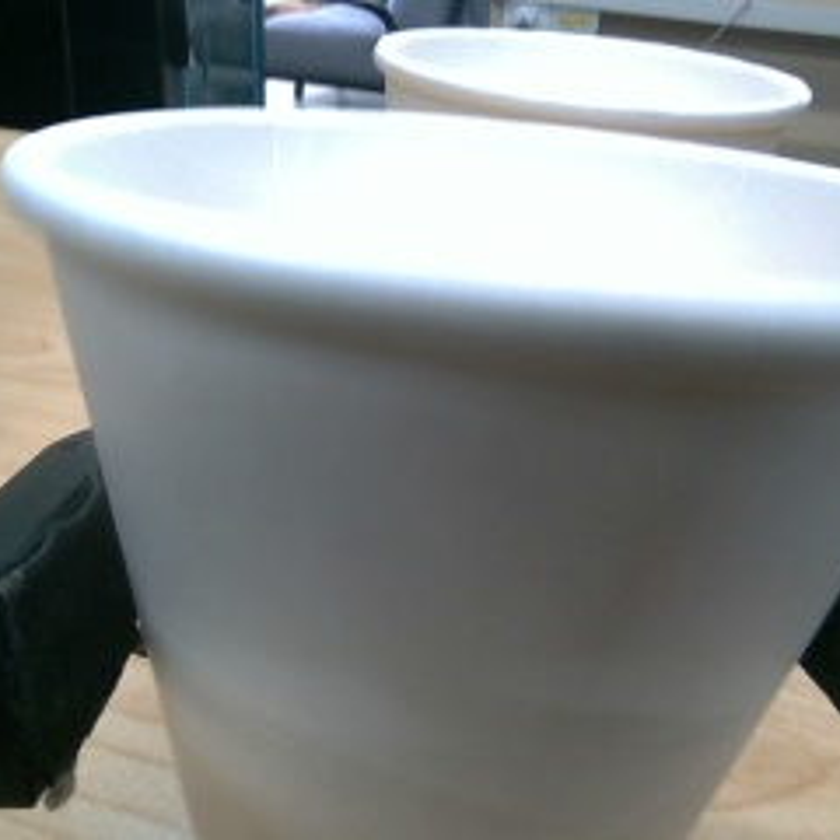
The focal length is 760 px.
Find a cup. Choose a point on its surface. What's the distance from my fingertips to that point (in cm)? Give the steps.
Where the fingertips would meet: at (450, 463), depth ≈ 11.2 cm
Cup: at (708, 82), depth ≈ 17.6 cm
Ahead = object depth - fingertip depth = 17.6 - 11.2 = 6.4 cm
Right of the fingertips ≈ 6.5 cm
Down from the fingertips ≈ -8.5 cm
Straight-line distance = √(ahead² + right² + down²) = √(6.4² + 6.5² + (-8.5)²) = 12.5 cm
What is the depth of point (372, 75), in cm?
313.9
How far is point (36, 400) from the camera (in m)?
0.23
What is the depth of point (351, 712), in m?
0.06
